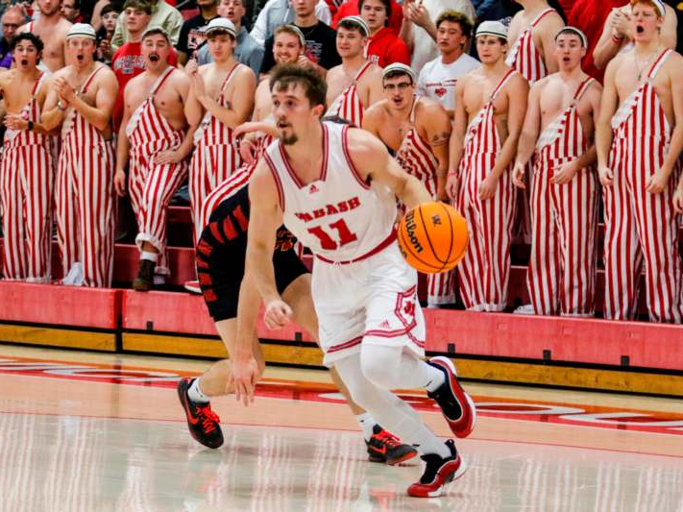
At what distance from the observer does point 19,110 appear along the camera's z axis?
902 inches

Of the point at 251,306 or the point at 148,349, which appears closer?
the point at 251,306

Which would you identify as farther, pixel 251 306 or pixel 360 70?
pixel 360 70

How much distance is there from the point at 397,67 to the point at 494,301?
1.93m

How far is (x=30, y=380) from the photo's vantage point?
1737 centimetres

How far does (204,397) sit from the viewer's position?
1307cm

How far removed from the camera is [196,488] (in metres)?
10.6

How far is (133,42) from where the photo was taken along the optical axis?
75.5 feet

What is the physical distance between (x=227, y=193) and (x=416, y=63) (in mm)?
7224

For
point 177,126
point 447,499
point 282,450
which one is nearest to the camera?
point 447,499

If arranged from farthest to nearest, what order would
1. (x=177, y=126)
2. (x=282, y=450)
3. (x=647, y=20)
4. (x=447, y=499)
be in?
(x=177, y=126)
(x=647, y=20)
(x=282, y=450)
(x=447, y=499)

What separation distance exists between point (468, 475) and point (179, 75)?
10.4 m

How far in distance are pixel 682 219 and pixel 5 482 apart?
9444 mm

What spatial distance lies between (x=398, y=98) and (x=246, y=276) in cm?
788

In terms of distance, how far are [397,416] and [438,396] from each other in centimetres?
33

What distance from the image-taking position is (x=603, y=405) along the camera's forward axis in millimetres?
17256

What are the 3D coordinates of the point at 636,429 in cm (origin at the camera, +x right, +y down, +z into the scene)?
(168, 99, 1510)

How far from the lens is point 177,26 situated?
2418cm

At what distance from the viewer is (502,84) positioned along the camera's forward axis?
19.3 m

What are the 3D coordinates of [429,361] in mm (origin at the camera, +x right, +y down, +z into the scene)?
(386, 461, 11553)

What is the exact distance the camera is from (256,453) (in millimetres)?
12581

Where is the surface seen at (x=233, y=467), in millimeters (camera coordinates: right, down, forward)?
(-480, 943, 11816)

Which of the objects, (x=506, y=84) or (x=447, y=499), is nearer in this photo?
(x=447, y=499)
